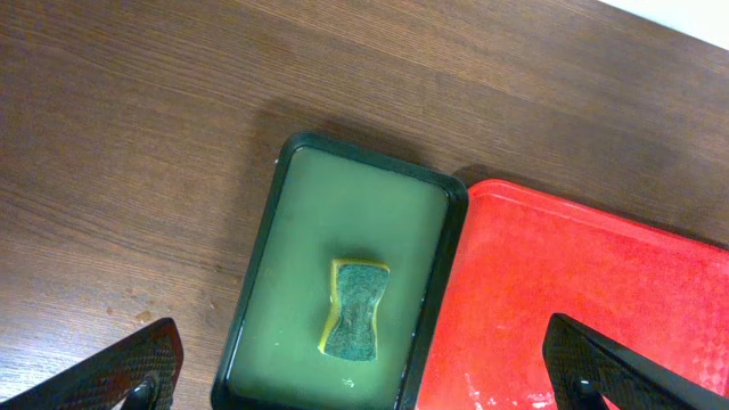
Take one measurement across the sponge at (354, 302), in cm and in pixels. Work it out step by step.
Actual span ≈ 9.6 cm
Opposite edges: (346, 359), (362, 259)
Apparent span = √((362 - 346)² + (359 - 259)²) = 101 px
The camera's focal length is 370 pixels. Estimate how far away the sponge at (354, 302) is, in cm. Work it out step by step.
Distance from the camera = focal length · actual span / apparent span = 370 · 9.6 / 101 = 35.2 cm
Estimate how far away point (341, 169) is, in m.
0.382
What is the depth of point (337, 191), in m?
0.381
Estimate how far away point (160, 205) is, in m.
0.359
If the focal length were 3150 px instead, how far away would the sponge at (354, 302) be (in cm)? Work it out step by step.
Distance from the camera = focal length · actual span / apparent span = 3150 · 9.6 / 101 = 299.4 cm
